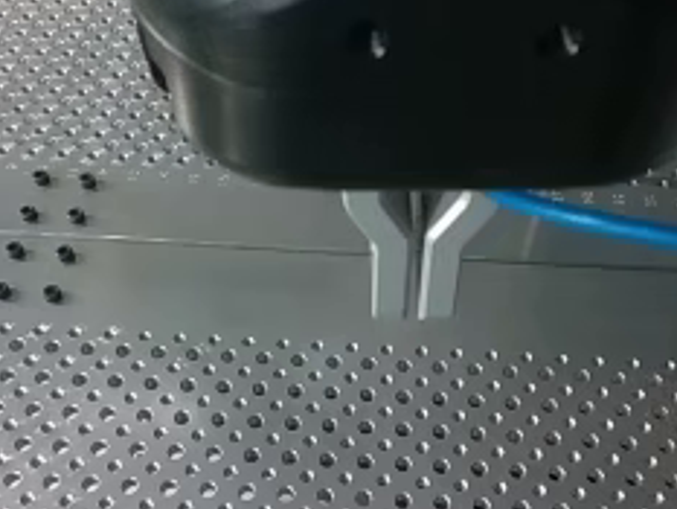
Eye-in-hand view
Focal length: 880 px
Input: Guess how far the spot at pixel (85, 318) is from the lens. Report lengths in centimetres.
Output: 51.4
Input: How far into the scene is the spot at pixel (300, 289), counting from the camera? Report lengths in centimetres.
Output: 52.9
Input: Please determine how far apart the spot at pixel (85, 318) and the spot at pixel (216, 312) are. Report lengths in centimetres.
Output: 7.5
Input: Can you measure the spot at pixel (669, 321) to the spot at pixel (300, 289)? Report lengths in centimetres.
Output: 21.9
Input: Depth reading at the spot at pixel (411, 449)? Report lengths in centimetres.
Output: 46.6
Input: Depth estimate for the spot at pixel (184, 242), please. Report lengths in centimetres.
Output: 55.0
